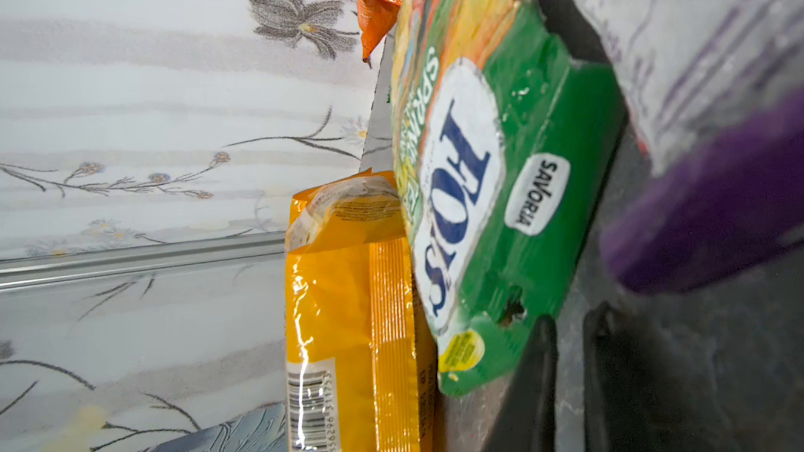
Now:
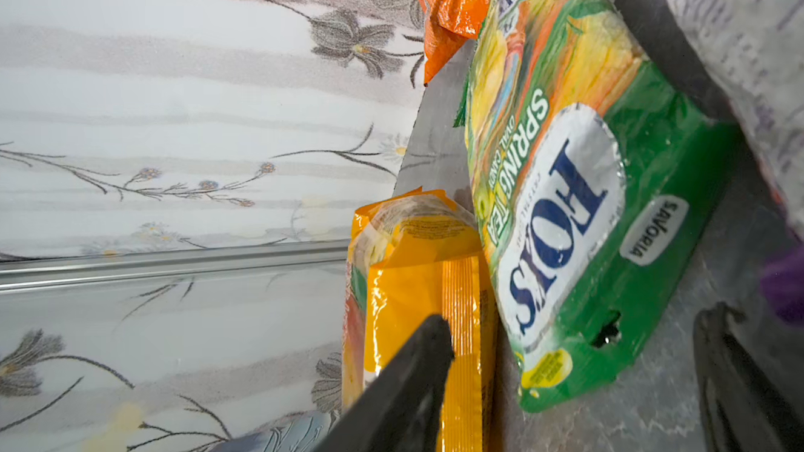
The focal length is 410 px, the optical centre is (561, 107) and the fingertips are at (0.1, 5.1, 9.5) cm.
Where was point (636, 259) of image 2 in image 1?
[524, 228]
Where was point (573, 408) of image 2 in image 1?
[499, 388]
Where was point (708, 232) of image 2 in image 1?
[607, 196]
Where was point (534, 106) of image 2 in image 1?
[428, 67]
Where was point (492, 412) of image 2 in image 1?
[435, 395]
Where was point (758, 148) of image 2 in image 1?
[625, 90]
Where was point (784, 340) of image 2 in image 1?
[674, 310]
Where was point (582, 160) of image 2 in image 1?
[466, 121]
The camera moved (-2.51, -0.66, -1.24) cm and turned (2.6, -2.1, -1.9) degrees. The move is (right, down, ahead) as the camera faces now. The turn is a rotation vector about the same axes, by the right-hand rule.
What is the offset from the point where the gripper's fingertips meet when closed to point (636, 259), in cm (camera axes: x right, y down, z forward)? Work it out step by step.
Match in image 1: (524, 228)
Lens distortion: small
With the camera's turn undone = (524, 228) rotated by (-2.6, 2.1, 1.9) degrees = (534, 247)
Disparity in x = 534 − 636 = -102 px
Pixels from centre = 534 − 561 = -27 px
Depth = (focal length × move right − pixels from centre × move ahead) ÷ disparity = (410 × (-2.51) − (-27) × (-1.24)) ÷ (-102) = (-1029.1 − 33.48) ÷ (-102) = -1062.58 ÷ (-102) = 10.4 cm
Right of the camera ≈ 1.9 cm
Down from the camera ≈ 3.6 cm
Offset = (right, down, depth) − fingertips = (1.9, 3.6, 10.4) − (0.1, 5.1, 9.5) = (1.8, -1.5, 0.9) cm
If I closed now, would that point be between the fingertips? maybe
